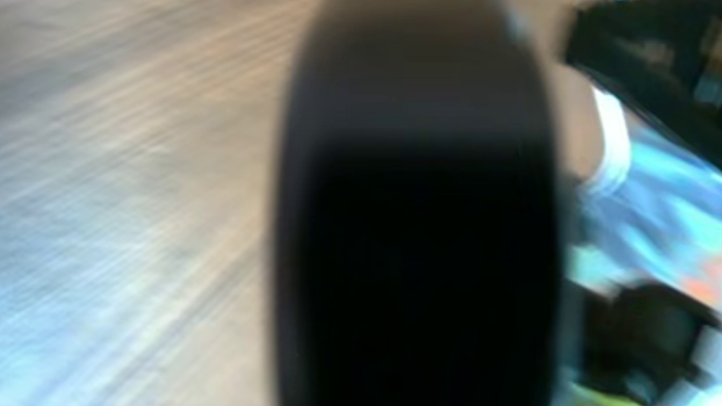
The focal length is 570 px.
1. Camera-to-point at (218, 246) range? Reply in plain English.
Estimated at 25 cm.
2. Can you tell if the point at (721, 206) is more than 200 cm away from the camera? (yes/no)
No
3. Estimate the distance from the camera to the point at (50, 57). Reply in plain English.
18 cm.
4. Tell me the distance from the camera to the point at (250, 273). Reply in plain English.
I'd say 27 cm.
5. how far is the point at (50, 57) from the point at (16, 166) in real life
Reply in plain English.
~3 cm
